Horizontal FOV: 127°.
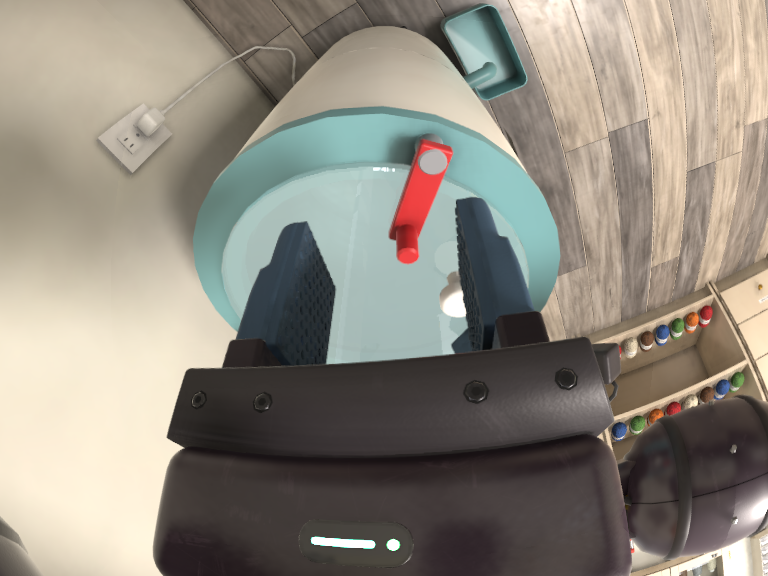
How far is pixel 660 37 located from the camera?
50.8 cm

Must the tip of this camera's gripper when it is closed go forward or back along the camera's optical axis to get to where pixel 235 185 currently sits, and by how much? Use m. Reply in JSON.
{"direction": "forward", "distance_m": 0.098}

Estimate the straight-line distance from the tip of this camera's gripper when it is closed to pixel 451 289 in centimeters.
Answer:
13.3

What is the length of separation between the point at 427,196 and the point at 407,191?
0.51 inches

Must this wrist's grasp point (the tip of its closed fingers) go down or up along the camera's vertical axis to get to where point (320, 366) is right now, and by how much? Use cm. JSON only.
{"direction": "down", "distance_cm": 3.1}

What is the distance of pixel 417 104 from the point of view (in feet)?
0.717

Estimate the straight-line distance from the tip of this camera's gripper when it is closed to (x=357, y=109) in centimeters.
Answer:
12.0

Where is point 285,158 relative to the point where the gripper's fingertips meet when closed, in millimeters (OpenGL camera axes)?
(-67, 71, -83)

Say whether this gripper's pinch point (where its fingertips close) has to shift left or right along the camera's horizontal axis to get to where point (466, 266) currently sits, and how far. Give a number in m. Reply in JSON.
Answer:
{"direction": "right", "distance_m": 0.023}

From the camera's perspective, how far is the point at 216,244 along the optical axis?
27.1 cm

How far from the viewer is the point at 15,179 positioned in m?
0.205

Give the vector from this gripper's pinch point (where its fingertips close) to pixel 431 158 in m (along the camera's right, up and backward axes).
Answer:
(0.025, 0.059, -0.057)

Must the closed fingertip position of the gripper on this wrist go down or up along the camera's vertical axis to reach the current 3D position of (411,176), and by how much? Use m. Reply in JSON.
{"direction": "up", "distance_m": 0.051}

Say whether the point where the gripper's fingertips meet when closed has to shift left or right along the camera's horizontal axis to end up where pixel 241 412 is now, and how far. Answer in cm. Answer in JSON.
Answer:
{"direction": "left", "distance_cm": 3.2}

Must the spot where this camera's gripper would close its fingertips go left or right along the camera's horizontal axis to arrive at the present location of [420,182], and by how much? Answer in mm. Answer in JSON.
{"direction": "right", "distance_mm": 20}

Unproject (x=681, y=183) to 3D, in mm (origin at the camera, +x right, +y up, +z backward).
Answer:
(987, 347, -819)

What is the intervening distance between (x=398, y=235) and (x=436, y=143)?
0.063 metres

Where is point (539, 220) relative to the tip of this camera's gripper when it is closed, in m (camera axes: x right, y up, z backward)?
(0.118, 0.037, -0.116)

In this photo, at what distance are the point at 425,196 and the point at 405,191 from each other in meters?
0.013

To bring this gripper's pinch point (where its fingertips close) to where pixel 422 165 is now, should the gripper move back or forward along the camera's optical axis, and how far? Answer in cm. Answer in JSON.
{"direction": "forward", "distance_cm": 6.0}
